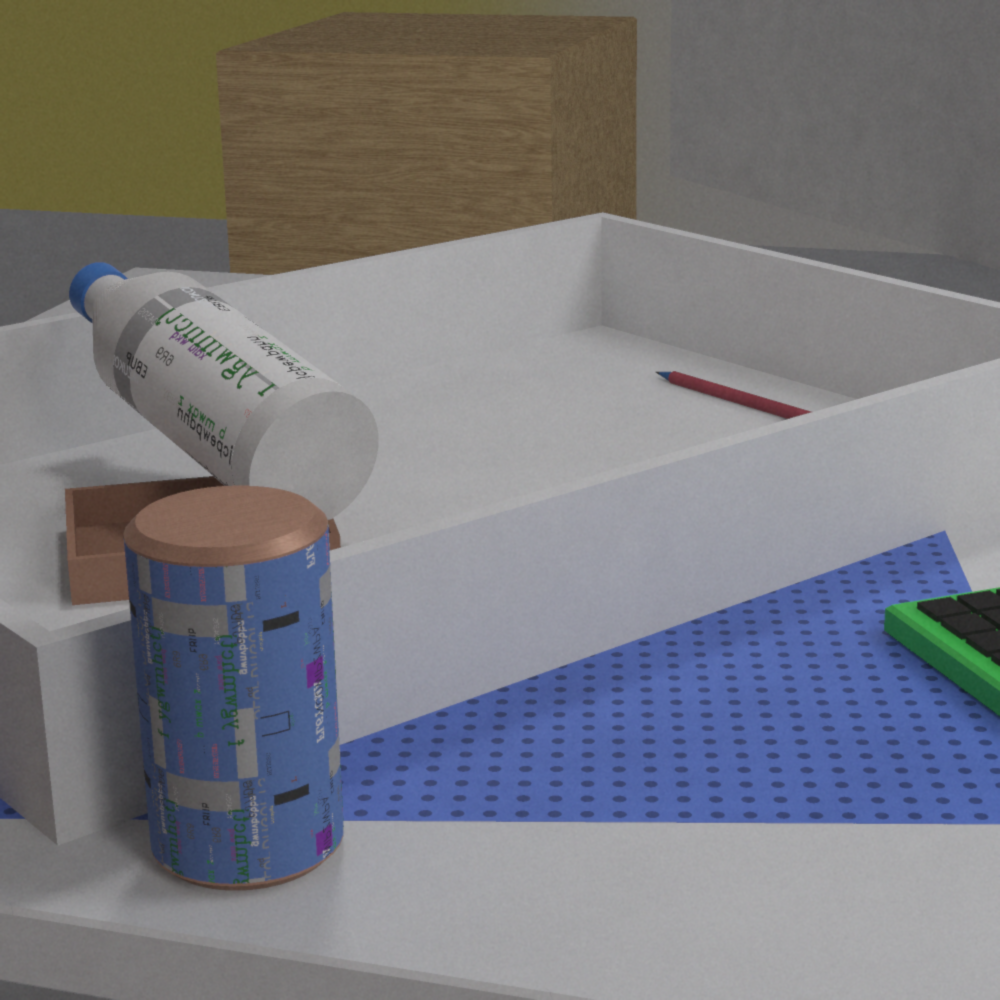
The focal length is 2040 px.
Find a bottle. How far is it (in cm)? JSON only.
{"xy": [226, 387], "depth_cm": 92.0}
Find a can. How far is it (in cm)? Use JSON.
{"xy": [236, 684], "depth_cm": 64.8}
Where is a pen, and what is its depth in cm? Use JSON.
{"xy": [733, 395], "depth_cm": 116.7}
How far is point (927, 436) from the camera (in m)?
0.953
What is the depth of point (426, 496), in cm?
103.2
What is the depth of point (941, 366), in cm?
111.8
